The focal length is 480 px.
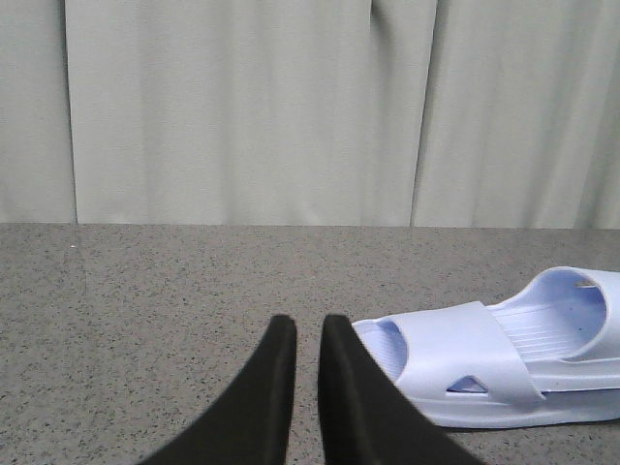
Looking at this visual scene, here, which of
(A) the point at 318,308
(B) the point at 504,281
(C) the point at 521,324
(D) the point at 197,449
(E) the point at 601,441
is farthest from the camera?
(B) the point at 504,281

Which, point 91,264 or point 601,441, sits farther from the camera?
point 91,264

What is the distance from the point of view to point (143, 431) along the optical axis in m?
0.314

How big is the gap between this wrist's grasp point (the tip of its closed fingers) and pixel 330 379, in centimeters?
2.6

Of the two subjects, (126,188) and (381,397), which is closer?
(381,397)

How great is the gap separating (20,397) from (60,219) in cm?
29.7

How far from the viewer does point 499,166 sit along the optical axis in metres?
0.670

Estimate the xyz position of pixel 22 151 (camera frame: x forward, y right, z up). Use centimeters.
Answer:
(54.6, -32.6, 7.0)

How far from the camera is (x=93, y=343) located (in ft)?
1.280

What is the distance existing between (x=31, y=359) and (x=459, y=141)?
52.5cm

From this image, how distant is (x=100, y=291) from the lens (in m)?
0.459

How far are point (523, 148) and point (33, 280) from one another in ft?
2.021

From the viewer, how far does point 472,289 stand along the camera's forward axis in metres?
0.522

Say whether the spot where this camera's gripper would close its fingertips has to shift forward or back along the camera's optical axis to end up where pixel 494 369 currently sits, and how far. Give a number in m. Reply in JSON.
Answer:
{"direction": "forward", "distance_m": 0.213}

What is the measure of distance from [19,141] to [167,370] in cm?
34.2

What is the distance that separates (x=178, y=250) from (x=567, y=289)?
1.287 feet

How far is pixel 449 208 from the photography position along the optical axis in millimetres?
668

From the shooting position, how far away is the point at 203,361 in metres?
0.381

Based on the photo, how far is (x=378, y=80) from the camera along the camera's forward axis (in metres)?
0.584

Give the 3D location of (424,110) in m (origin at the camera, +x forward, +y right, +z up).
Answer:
(0.605, 0.144, 0.129)

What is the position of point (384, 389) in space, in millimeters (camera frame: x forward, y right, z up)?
(81, 12, -30)

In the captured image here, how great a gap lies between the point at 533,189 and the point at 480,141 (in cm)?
12.4

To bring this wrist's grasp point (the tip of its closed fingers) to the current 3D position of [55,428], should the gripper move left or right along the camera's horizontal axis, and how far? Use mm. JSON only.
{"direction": "left", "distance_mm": 164}

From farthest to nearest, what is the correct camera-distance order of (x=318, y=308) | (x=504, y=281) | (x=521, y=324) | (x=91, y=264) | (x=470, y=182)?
(x=470, y=182), (x=504, y=281), (x=91, y=264), (x=318, y=308), (x=521, y=324)

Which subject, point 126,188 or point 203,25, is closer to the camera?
point 203,25

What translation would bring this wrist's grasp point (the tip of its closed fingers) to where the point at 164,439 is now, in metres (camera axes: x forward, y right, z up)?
(0.193, -0.094, -0.112)

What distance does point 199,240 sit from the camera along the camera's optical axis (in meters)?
0.576
